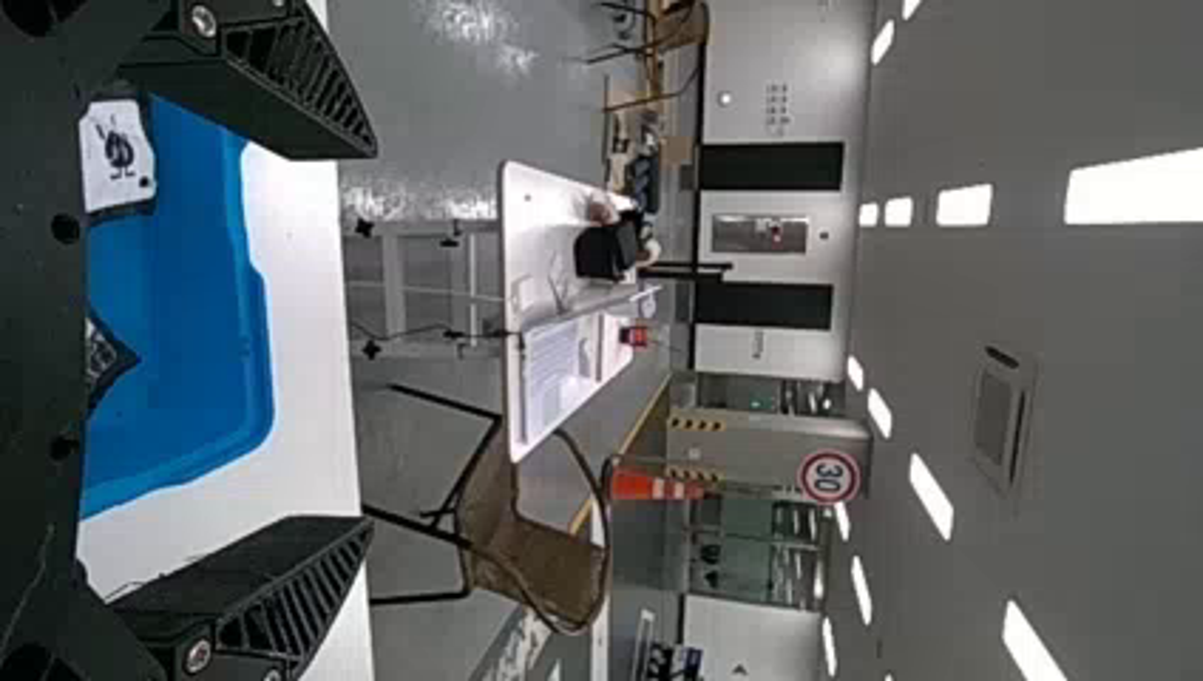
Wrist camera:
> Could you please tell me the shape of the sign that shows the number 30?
The sign is round.
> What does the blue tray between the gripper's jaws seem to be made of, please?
It seems to be made of plastic.
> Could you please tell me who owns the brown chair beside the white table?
I'm sorry, but I can't tell from the photo who owns the chair.
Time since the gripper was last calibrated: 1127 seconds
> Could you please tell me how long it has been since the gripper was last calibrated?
It has been 1127 seconds since the gripper was last calibrated.
> Please work out how wide the round red-rimmed sign near (827,478) is. I need it in feet.
1.5
